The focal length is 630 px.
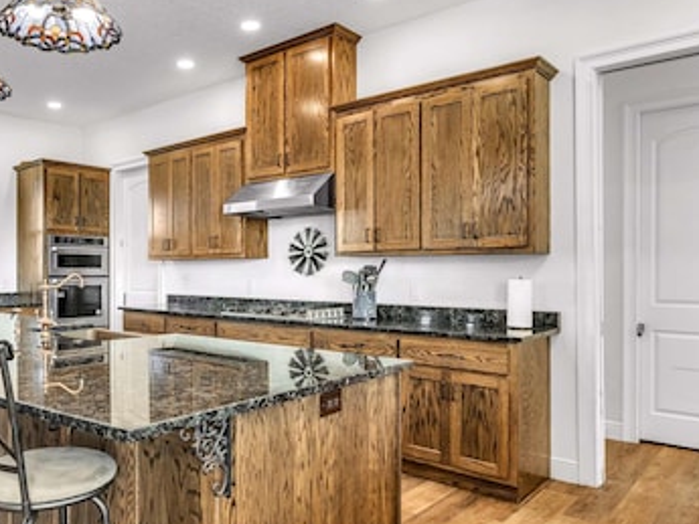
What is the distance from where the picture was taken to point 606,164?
5013 mm

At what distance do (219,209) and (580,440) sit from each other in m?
3.26

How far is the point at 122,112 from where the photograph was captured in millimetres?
6659

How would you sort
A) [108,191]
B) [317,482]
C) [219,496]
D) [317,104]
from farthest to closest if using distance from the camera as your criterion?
[108,191] > [317,104] > [317,482] > [219,496]

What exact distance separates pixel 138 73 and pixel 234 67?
86cm

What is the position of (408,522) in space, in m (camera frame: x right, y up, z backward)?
(0.28, -1.30, -3.13)

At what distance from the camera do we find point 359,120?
175 inches

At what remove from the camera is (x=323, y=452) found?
76.1 inches

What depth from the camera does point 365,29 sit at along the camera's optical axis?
4730 mm

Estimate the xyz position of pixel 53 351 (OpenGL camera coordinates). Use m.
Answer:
(-1.26, -0.38, -2.50)

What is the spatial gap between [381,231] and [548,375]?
4.43ft

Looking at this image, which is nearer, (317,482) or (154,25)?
(317,482)

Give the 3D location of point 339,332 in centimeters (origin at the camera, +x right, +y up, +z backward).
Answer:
(-8, -46, -402)

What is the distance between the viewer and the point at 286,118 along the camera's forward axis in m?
4.82

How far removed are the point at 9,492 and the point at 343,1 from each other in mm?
3653

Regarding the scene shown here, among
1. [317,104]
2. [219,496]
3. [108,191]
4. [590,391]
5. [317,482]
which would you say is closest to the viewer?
[219,496]

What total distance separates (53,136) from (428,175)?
4858mm

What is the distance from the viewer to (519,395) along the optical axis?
3512mm

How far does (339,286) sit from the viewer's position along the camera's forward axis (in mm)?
4938

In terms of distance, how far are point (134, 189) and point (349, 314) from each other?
338cm

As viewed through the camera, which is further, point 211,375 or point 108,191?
point 108,191

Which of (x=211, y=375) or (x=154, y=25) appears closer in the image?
(x=211, y=375)

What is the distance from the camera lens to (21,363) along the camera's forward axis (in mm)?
2165
